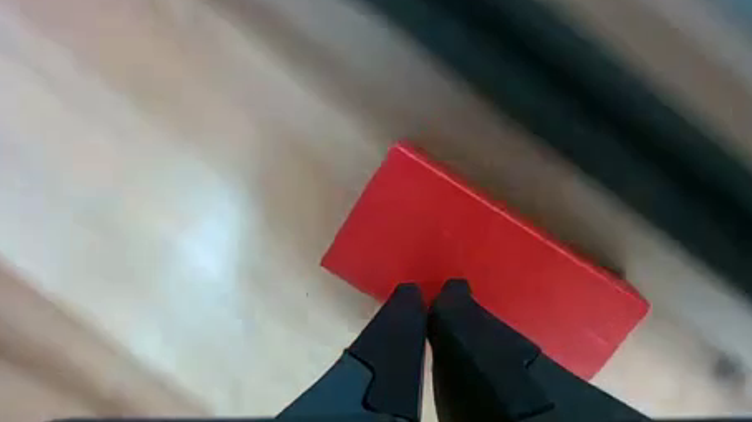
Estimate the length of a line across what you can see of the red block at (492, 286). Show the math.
Physical size ≈ 6.1 cm
Edges: (357, 200), (607, 359)
Size in the image = √((607 - 357)² + (359 - 200)²) = 296 px
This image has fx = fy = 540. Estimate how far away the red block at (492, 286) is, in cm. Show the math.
Depth = focal length × physical size / size in the image = 540 × 6.1 / 296 = 11.1 cm
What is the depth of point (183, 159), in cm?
12.6
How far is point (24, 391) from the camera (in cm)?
14.6
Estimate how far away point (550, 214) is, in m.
0.118
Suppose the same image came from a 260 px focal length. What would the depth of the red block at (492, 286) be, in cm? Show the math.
Depth = focal length × physical size / size in the image = 260 × 6.1 / 296 = 5.4 cm
